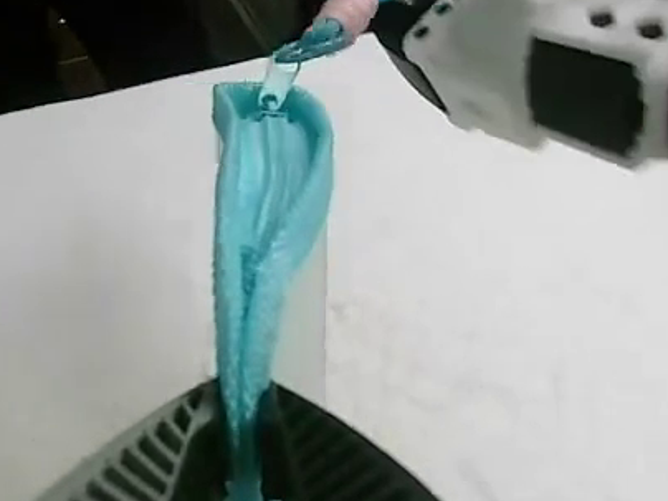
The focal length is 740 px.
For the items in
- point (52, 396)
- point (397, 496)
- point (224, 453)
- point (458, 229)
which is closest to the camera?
point (397, 496)

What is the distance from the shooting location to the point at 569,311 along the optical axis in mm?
448

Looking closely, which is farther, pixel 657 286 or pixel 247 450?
pixel 657 286

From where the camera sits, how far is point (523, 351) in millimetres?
429

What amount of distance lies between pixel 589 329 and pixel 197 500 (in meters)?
0.37

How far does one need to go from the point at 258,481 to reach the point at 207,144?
1.358ft

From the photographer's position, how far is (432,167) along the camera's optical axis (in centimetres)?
51.5

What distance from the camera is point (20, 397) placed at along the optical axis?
392 millimetres

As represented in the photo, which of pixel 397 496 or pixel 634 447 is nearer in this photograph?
pixel 397 496

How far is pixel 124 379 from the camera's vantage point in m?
0.40

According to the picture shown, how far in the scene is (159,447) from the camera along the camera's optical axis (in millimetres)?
110

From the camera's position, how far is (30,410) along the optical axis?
388 millimetres

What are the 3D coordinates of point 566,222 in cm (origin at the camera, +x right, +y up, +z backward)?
(14.7, 1.8, -49.1)

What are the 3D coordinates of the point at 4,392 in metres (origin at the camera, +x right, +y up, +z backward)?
(-0.178, -0.077, -0.393)

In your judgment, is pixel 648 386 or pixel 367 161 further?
pixel 367 161

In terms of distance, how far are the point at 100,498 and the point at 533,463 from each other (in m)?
0.33

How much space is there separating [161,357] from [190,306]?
38mm

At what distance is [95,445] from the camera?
0.38 metres

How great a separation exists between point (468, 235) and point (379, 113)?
124 millimetres

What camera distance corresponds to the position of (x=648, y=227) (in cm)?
49.2

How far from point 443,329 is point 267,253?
30.1cm

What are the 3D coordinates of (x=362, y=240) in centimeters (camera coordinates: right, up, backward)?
(1.8, 0.6, -47.3)

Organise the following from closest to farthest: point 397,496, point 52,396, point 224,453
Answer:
point 397,496 < point 224,453 < point 52,396
